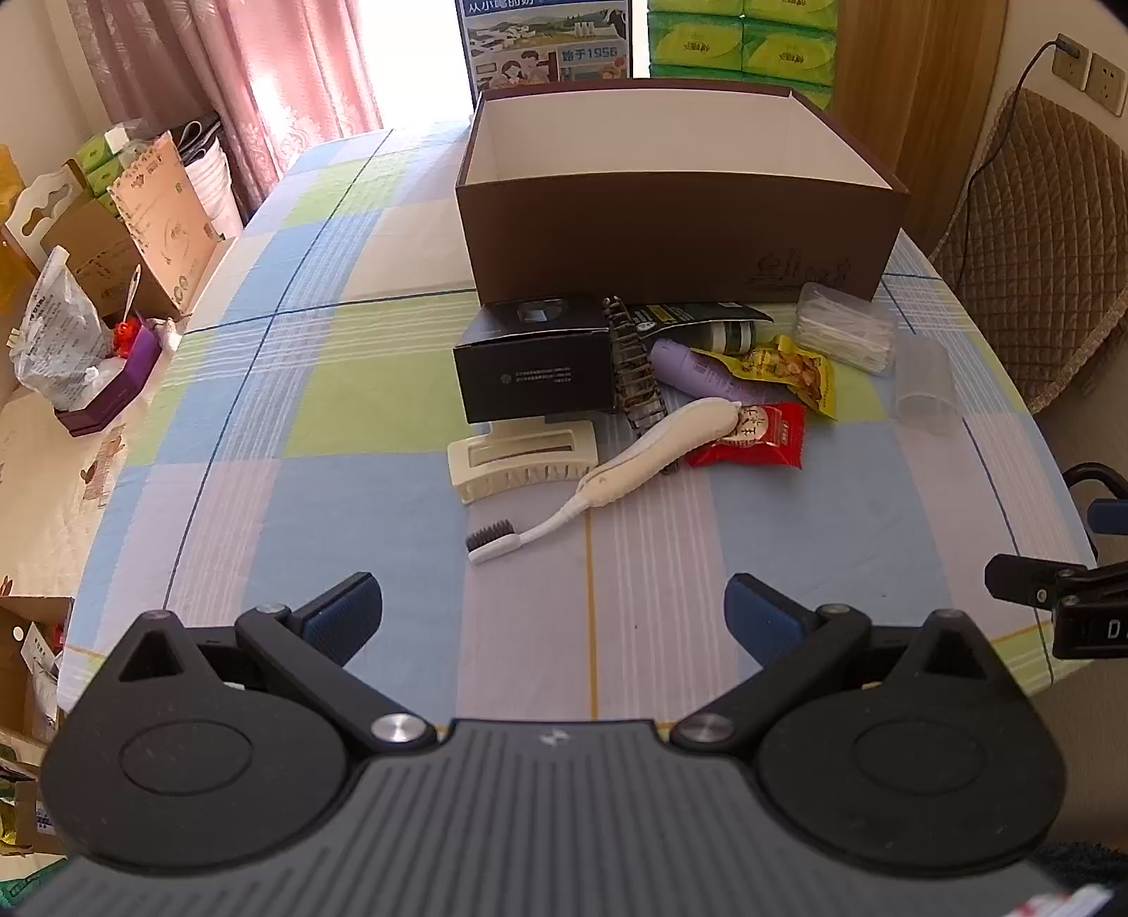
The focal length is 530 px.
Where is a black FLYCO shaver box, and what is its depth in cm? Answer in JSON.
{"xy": [538, 357], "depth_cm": 27.3}
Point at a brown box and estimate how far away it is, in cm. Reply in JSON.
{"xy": [632, 189], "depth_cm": 31.8}
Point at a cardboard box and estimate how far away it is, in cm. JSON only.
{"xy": [166, 233], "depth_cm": 97.8}
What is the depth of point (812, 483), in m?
0.303
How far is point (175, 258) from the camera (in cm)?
102.2
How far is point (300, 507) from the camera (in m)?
0.322
